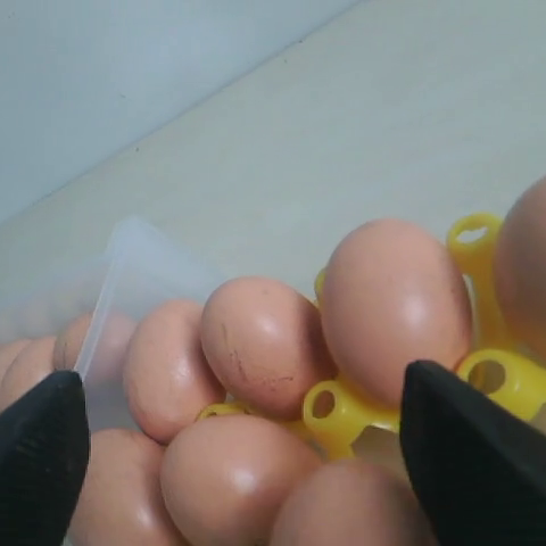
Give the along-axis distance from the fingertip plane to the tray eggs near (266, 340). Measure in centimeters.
approx. 5.6 centimeters

